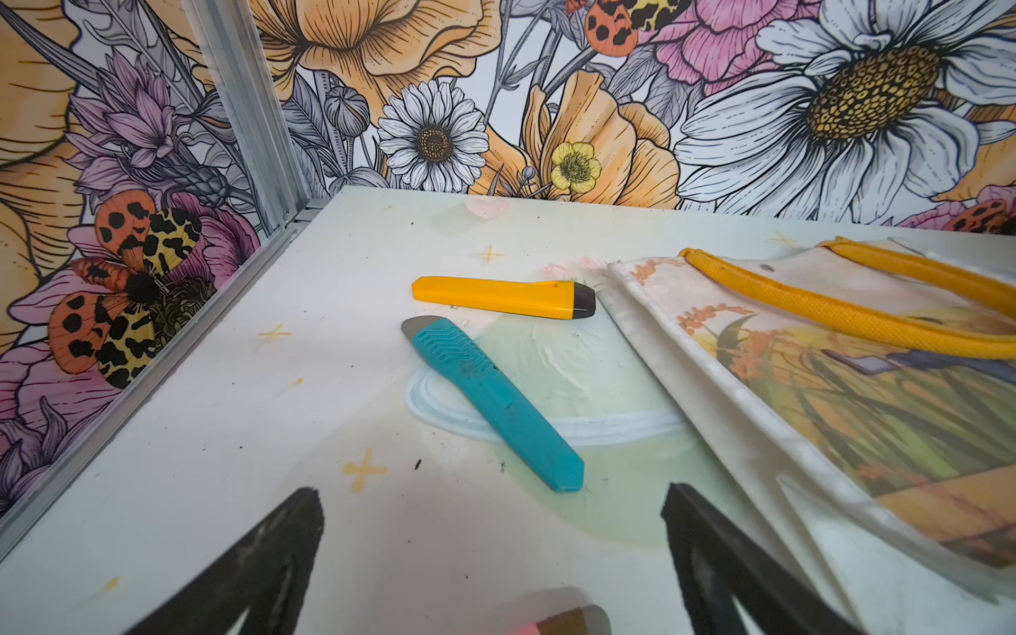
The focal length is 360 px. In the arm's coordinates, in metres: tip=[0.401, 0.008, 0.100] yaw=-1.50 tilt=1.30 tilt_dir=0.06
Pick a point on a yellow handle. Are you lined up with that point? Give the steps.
Yellow handle: at (859, 320)
Going straight down, the gripper lands at: (491, 591)
Offset right in the image ~ 0.224 m
Offset up in the image ~ 0.120 m
Image right, in the arm's axes = (cos(yaw), sin(yaw)) = (cos(-1.50), sin(-1.50)) = (0.071, -0.997)
Image up, in the arm's axes = (-sin(yaw), cos(yaw)) = (0.997, 0.071)
Move = offset right * image right + offset up * image up = 0.224 * (0.071, -0.997) + 0.120 * (0.997, 0.071) = (0.136, -0.215) m
Goal = tip + move = (0.401, 0.008) + (0.136, -0.215) = (0.537, -0.207) m
Length of the move = sqrt(0.136**2 + (-0.215)**2) = 0.254 m
Lined up (within 0.02 m)? 0.254 >= 0.02, so no
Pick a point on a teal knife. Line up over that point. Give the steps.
Teal knife: at (442, 345)
Going straight down, the gripper lands at: (491, 591)
Offset right in the image ~ -0.034 m
Offset up in the image ~ 0.119 m
Image right, in the arm's axes = (cos(yaw), sin(yaw)) = (cos(-1.50), sin(-1.50)) = (0.071, -0.997)
Image up, in the arm's axes = (-sin(yaw), cos(yaw)) = (0.997, 0.071)
Move = offset right * image right + offset up * image up = -0.034 * (0.071, -0.997) + 0.119 * (0.997, 0.071) = (0.116, 0.042) m
Goal = tip + move = (0.401, 0.008) + (0.116, 0.042) = (0.517, 0.050) m
Length of the move = sqrt(0.116**2 + 0.042**2) = 0.123 m
Lined up before the move (within 0.02 m)? 0.123 >= 0.02, so no
